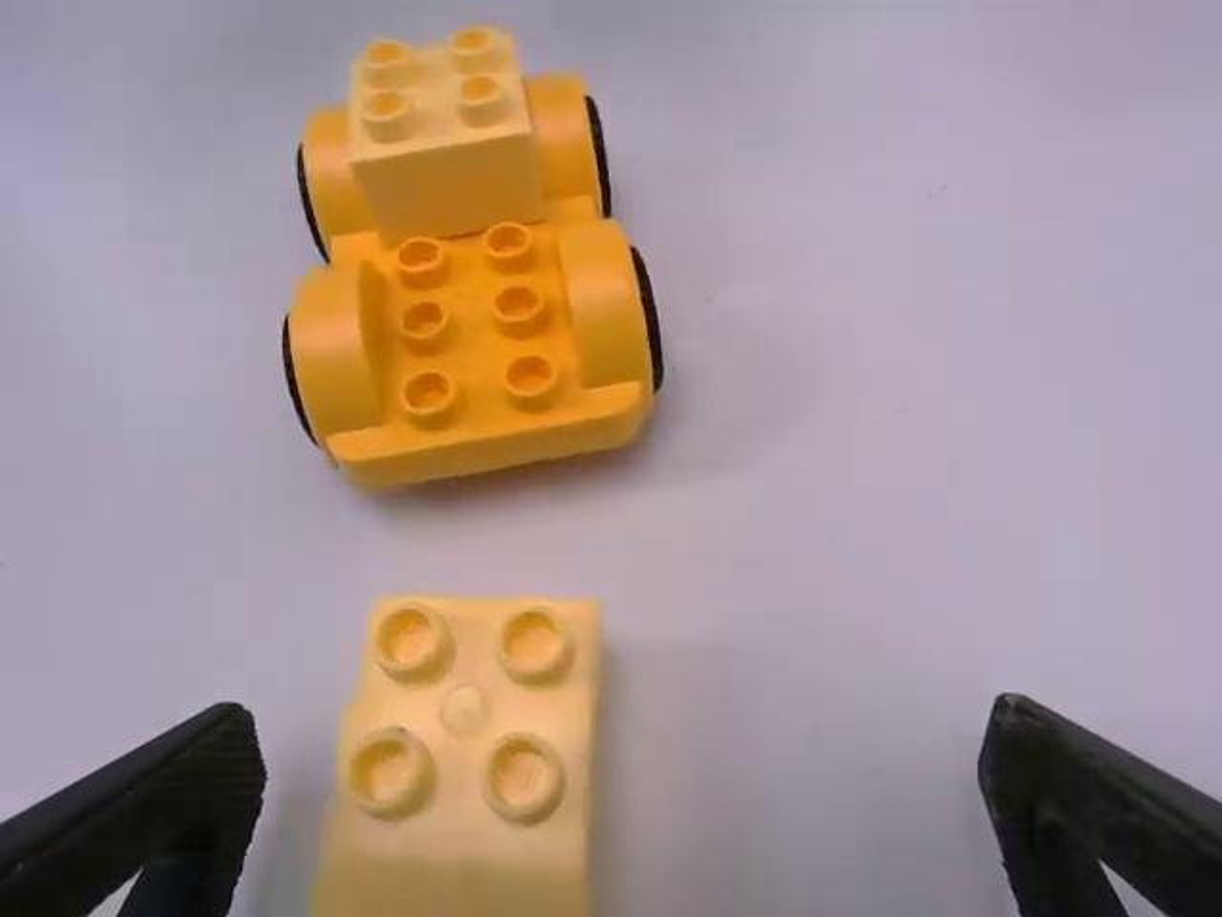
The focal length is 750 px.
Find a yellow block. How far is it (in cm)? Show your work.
Pixel: (461, 807)
Endpoints: (339, 753), (589, 764)
Apparent size = sqrt((589 - 339)^2 + (764 - 753)^2) = 250 px
Actual size ≈ 3.0 cm
Distance = focal length * actual size / apparent size = 750 * 3.0 / 250 = 9.0 cm
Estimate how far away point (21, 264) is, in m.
0.18
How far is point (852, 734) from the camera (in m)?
0.11
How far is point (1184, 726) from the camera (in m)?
0.11
